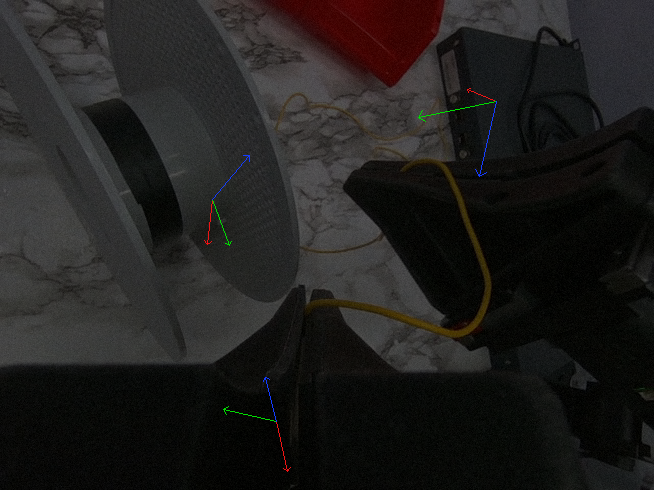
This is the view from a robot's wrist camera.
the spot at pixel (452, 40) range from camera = 0.483 m
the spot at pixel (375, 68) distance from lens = 0.410 m
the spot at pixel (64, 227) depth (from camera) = 0.286 m
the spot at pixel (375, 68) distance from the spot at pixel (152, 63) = 0.258 m
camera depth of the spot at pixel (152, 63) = 0.213 m
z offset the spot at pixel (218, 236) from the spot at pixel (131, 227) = 0.135 m
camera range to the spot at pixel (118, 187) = 0.179 m
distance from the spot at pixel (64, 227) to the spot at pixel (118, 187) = 0.144 m
